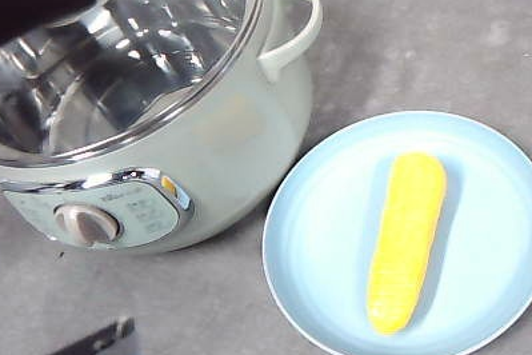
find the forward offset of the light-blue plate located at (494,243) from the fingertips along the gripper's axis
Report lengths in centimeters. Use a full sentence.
Depth-wise, along the approach, the light-blue plate lies in front of the fingers by 26.2 centimetres.
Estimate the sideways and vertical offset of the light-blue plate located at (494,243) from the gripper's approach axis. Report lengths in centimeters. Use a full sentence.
Aligning the claw with the light-blue plate located at (494,243) in the gripper's frame takes 9.8 centimetres right and 9.3 centimetres down.
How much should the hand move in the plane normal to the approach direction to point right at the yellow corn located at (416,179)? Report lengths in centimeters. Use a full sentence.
The alignment correction needed for the yellow corn located at (416,179) in the gripper frame is 4.5 centimetres right and 5.1 centimetres down.
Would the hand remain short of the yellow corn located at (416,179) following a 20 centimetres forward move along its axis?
Yes
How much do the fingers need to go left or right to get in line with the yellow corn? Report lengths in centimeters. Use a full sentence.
The horizontal offset in the image from the tool tip to the yellow corn is 4.5 centimetres right.
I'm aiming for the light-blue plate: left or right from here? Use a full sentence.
With respect to the fingers, the light-blue plate is located on the right.
